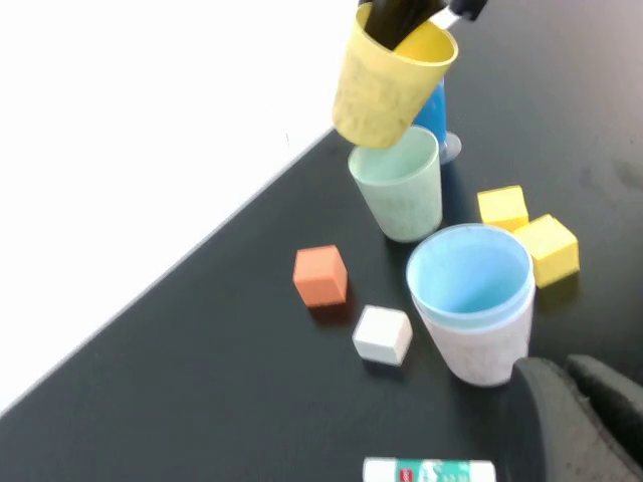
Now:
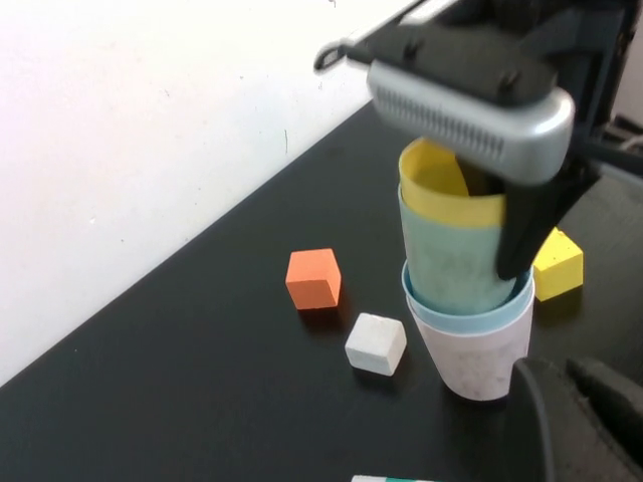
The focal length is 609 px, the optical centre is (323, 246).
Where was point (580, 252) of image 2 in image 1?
[574, 240]
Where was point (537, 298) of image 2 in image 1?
[536, 286]
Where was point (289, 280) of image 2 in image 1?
[297, 278]
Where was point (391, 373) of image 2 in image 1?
[399, 363]
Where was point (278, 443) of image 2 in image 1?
[295, 433]
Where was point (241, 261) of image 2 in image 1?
[250, 262]
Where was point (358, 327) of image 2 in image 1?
[364, 320]
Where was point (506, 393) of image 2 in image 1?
[509, 376]
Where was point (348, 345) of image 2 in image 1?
[356, 338]
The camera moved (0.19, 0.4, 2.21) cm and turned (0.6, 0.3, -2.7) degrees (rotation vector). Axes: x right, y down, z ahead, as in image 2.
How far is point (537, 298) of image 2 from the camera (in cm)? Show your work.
Match in image 1: (536, 286)
Lens distortion: small
Without the rotation = (536, 286) rotated by (-0.6, -0.3, 2.7) degrees = (530, 302)
Parallax in x = 530 - 537 = -7 px, too small to triangulate
Depth ≈ 47.0 cm
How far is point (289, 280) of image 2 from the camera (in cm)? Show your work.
Match in image 1: (297, 278)
Lens distortion: small
Without the rotation = (297, 278) rotated by (-0.6, -0.3, 2.7) degrees = (292, 283)
Parallax in x = 292 - 289 = 3 px, too small to triangulate
Depth ≈ 50.2 cm
